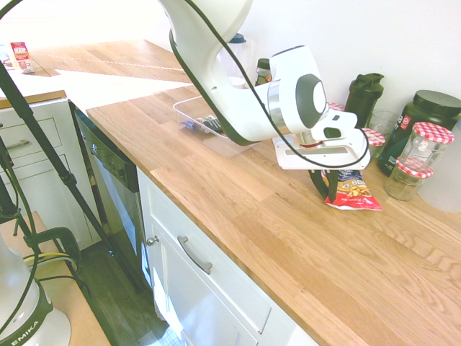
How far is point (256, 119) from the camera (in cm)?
46.3
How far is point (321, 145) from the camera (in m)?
0.569
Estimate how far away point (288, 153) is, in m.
0.631
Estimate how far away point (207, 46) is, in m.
0.339
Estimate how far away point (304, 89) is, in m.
0.425
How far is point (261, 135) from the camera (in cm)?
48.3
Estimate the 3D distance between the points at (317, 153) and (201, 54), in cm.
33.2
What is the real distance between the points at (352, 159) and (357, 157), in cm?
1.2
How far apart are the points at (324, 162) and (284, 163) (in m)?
0.098
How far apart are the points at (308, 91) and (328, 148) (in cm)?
17.3
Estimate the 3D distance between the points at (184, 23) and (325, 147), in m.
0.369
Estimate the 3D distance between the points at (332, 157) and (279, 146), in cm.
12.0
